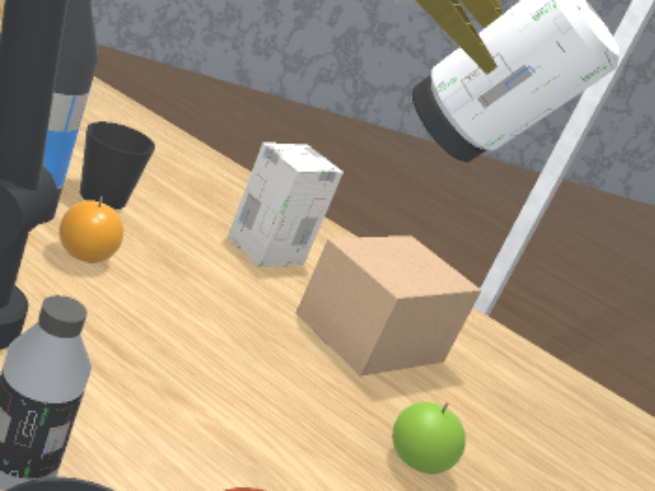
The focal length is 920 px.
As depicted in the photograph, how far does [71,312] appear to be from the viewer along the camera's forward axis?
58.6cm

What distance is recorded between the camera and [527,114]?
23.39 inches

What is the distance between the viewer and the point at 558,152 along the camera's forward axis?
199.4cm

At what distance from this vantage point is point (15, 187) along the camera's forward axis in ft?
2.228

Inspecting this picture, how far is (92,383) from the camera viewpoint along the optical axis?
2.476 ft
